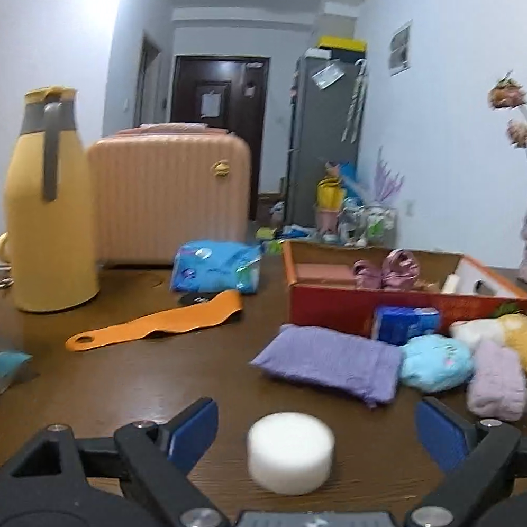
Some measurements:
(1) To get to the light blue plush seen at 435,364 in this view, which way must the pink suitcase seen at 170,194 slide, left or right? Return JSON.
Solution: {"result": "right"}
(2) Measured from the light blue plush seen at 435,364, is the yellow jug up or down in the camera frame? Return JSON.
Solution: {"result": "up"}
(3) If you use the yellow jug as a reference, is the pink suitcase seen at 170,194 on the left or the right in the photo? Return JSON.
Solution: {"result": "right"}
